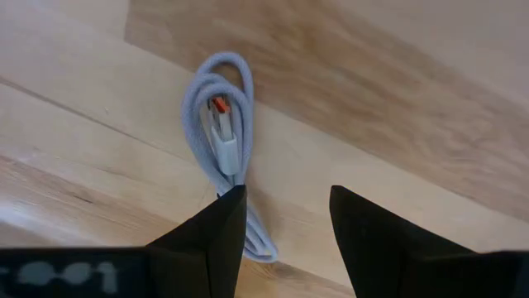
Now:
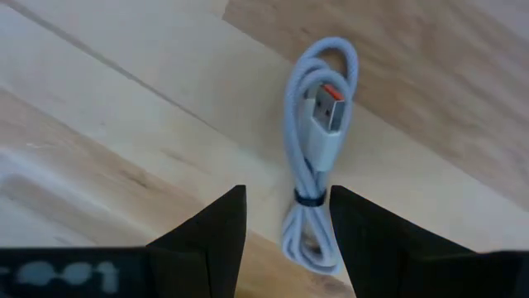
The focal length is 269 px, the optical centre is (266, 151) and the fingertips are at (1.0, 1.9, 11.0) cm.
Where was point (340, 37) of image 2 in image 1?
[231, 49]
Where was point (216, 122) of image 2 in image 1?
[143, 136]
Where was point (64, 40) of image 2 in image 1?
out of view
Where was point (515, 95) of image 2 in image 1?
[394, 83]
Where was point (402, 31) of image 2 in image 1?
[286, 36]
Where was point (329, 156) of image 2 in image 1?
[232, 161]
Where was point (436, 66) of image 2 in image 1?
[323, 63]
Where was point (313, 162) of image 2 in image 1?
[221, 167]
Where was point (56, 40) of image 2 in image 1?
out of view
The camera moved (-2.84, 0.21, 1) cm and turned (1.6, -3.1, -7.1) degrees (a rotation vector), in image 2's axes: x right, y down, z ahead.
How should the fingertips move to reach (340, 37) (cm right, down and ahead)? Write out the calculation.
Same point in image 1: (231, 49)
Lens distortion: small
Without the rotation = (231, 49) rotated by (-1.6, 3.1, 7.1) degrees = (258, 55)
Disparity in x = 258 - 340 = -82 px
Pixels from centre = 258 - 266 = -8 px
Depth = (focal length · move right - pixels from centre · move ahead) / disparity = (269 · (-2.84) - (-8) · 1) / (-82) = (-763.96 - (-8)) / (-82) = -755.96 / (-82) = 9.2 cm
Right of the camera = (x - centre x) · depth / focal length = (340 - 266) · 9.2 / 269 = 2.5 cm
Down from the camera = (y - centre y) · depth / focal length = (37 - 151) · 9.2 / 269 = -3.9 cm
Offset = (right, down, depth) - fingertips = (2.5, -3.9, 9.2) - (1.0, 1.9, 11.0) = (1.5, -5.8, -1.8) cm
Between the fingers? no
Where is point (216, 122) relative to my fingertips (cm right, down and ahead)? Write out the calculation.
Same point in image 1: (143, 136)
Lens distortion: small
Without the rotation = (143, 136) rotated by (-1.6, 3.1, 7.1) degrees = (163, 130)
Disparity in x = 163 - 216 = -53 px
Pixels from centre = 163 - 266 = -103 px
Depth = (focal length · move right - pixels from centre · move ahead) / disparity = (269 · (-2.84) - (-103) · 1) / (-53) = (-763.96 - (-103)) / (-53) = -660.96 / (-53) = 12.5 cm
Right of the camera = (x - centre x) · depth / focal length = (216 - 266) · 12.5 / 269 = -2.3 cm
Down from the camera = (y - centre y) · depth / focal length = (122 - 151) · 12.5 / 269 = -1.3 cm
Offset = (right, down, depth) - fingertips = (-2.3, -1.3, 12.5) - (1.0, 1.9, 11.0) = (-3.3, -3.2, 1.5) cm
Between the fingers? no
